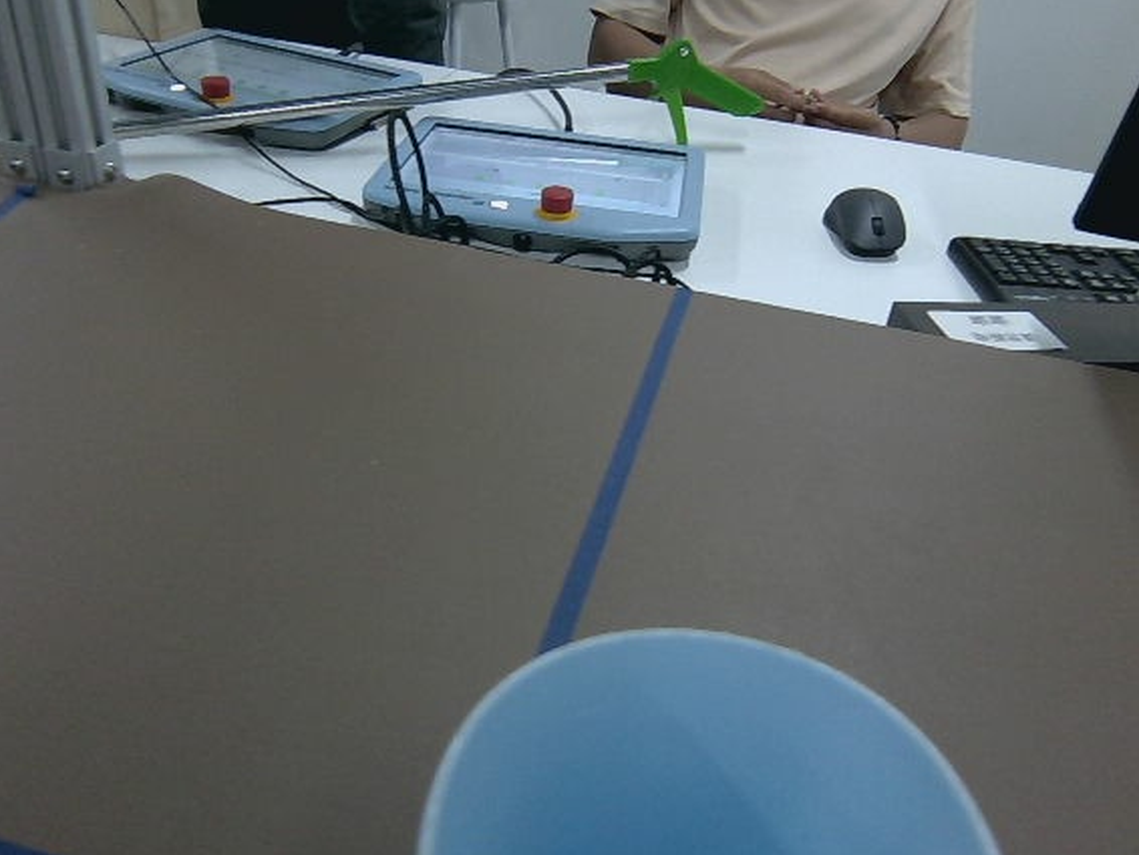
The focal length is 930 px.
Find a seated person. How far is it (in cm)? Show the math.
Position in the image: (797, 11)
Edge pixels: (593, 24), (971, 38)
Apparent size = sqrt((971 - 593)**2 + (38 - 24)**2) = 378 px
True size ~ 56.3 cm
Depth = focal length * true size / apparent size = 930 * 56.3 / 378 = 138.5 cm
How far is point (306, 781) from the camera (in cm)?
27.7
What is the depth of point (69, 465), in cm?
37.9
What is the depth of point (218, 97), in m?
0.940
